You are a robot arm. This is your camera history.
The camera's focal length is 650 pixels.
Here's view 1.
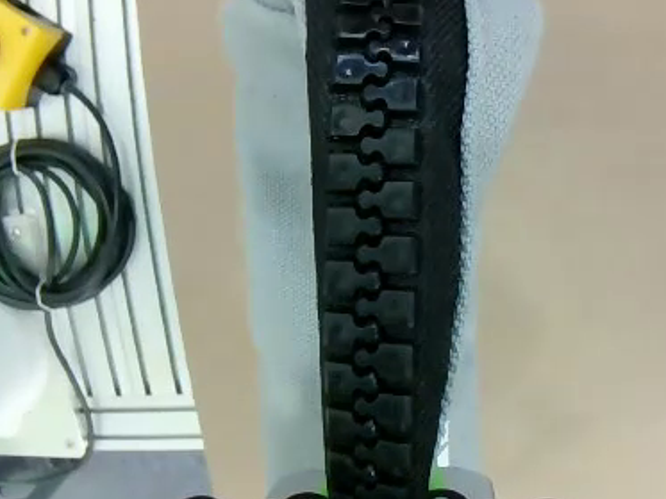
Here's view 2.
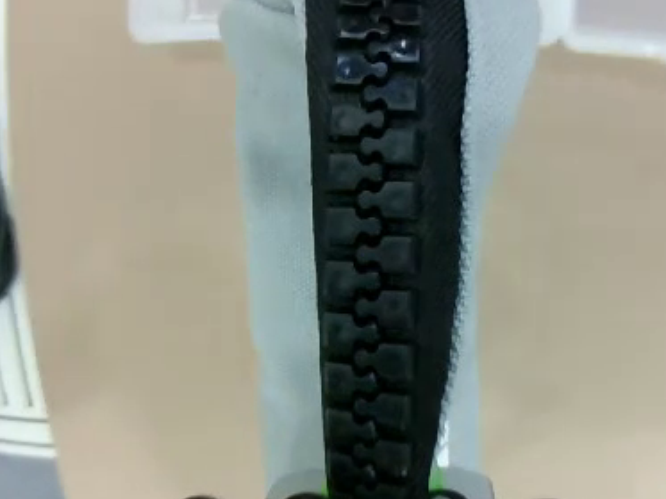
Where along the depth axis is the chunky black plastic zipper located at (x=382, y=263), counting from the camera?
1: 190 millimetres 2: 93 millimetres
2
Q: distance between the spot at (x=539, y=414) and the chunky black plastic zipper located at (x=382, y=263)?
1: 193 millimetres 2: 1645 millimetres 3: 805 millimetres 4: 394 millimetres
4
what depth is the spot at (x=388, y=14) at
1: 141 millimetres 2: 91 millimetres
2
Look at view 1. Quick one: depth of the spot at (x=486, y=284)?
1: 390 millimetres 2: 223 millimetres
1
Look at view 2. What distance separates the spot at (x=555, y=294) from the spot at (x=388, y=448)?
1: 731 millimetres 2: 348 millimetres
2
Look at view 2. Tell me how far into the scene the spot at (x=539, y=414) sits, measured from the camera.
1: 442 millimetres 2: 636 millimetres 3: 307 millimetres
1
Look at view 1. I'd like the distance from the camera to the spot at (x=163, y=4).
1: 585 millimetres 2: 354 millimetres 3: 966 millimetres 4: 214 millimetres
2
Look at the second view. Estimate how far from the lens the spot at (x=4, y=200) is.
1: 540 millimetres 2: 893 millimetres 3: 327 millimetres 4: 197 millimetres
1
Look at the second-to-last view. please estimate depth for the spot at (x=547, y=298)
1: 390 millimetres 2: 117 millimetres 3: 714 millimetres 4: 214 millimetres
1
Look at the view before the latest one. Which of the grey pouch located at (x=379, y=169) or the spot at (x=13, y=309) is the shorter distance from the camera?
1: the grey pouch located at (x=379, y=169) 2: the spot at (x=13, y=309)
1
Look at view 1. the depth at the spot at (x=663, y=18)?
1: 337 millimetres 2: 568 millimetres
1
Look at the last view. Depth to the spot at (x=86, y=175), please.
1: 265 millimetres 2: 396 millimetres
2
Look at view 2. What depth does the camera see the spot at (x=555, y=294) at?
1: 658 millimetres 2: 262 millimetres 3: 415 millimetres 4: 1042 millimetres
3
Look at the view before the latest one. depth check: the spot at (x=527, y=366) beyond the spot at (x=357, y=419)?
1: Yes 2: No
1
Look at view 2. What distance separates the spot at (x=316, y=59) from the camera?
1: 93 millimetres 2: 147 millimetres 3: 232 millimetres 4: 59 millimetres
1
